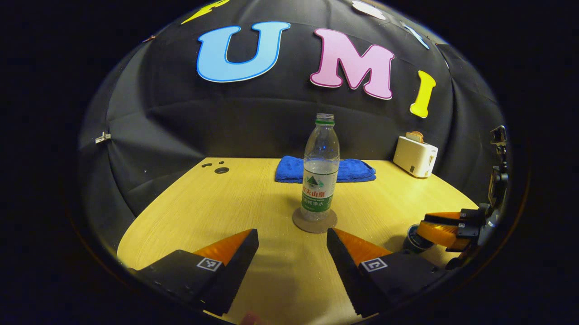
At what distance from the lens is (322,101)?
1.513 feet

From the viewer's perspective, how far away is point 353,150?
589 millimetres

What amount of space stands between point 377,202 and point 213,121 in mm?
632

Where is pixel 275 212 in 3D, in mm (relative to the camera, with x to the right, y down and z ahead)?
(-31, 119, 299)

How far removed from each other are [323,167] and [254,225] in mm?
184

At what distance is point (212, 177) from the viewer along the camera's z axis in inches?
17.05

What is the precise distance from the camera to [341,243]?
106 mm

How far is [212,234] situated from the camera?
21.8 centimetres

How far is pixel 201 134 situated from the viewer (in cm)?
49.8

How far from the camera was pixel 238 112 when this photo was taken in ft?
1.528

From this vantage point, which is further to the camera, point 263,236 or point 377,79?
point 377,79

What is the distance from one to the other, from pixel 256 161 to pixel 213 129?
0.758 feet

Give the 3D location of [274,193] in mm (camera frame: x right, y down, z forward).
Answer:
(-39, 87, 372)

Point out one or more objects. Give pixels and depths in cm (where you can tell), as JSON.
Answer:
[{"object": "white toaster", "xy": [415, 156]}, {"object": "teacup", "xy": [416, 239]}, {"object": "table", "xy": [217, 212], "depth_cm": 28.1}, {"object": "folded blue towel", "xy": [356, 171], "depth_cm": 46.7}, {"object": "coaster", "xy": [314, 221], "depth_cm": 26.9}]

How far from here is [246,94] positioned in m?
0.426

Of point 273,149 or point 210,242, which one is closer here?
point 210,242

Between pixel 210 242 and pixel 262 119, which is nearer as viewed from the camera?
pixel 210 242

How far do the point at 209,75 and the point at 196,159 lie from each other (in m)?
0.406
